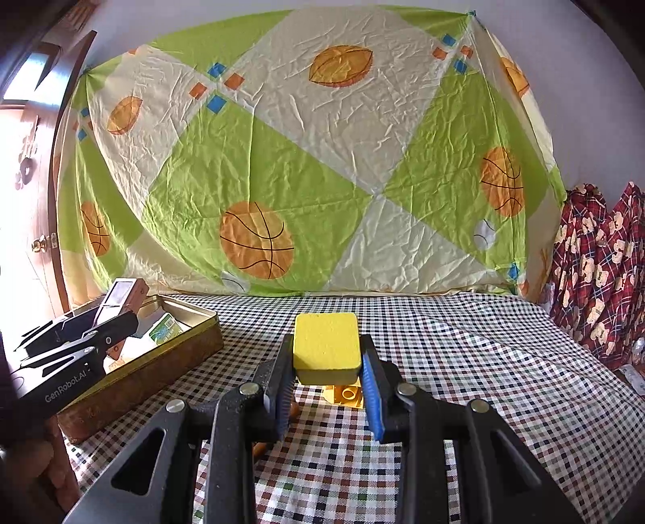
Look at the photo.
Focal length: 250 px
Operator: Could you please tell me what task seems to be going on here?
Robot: The gripper seems to be picking up or placing a block above the checkered cloth.
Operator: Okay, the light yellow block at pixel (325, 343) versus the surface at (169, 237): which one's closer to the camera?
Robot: light yellow block at pixel (325, 343)
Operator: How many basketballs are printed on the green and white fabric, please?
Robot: There are three basketballs printed on the fabric.
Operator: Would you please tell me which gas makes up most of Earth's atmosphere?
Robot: Nitrogen makes up most of Earth's atmosphere.
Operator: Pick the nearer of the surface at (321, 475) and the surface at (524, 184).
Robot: surface at (321, 475)
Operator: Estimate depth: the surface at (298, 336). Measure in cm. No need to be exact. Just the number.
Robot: 11
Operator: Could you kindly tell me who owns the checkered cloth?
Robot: Sorry, the photo can't tell me that.
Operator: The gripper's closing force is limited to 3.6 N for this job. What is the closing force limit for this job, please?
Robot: It is 3.6 N.
